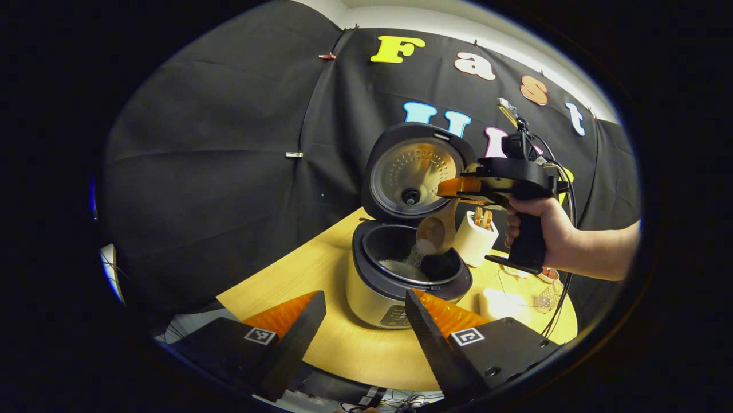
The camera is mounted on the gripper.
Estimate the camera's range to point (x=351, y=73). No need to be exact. 0.73 metres
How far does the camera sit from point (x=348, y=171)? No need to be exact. 0.90 metres
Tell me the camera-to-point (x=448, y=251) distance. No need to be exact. 0.36 metres
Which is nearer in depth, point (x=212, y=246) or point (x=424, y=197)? point (x=424, y=197)
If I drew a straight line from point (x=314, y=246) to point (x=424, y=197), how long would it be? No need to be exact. 0.35 metres
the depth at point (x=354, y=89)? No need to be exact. 0.76 metres
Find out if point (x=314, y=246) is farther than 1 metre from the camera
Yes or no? no
